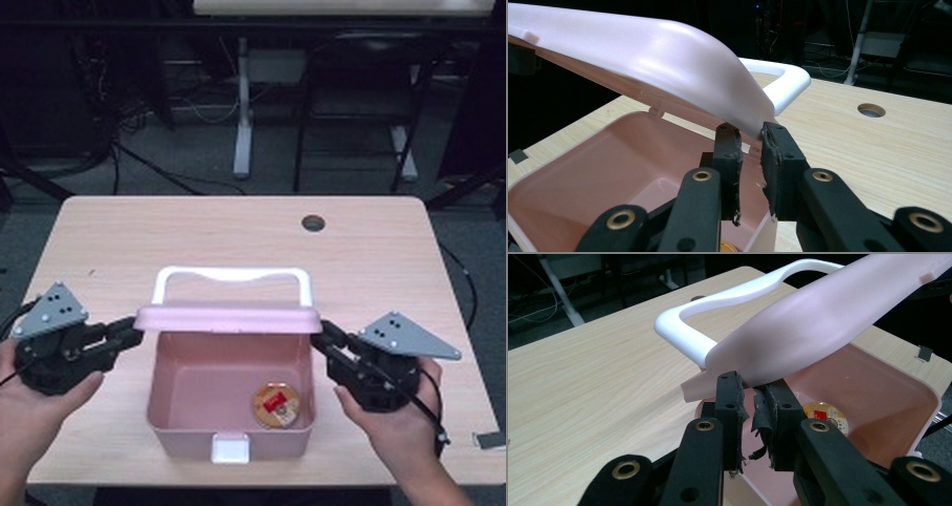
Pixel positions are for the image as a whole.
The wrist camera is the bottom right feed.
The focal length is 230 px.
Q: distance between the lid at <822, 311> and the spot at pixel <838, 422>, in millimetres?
278 millimetres
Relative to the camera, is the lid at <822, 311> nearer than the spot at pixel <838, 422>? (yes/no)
yes
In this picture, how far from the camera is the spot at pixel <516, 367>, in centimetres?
41 centimetres
